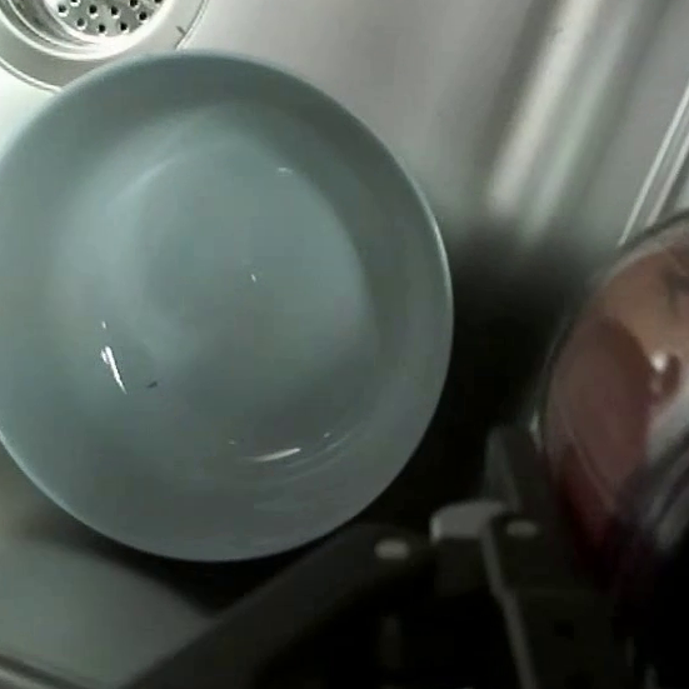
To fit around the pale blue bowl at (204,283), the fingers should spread 20 cm.
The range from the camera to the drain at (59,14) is 38 cm.
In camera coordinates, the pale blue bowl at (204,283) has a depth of 38 cm.
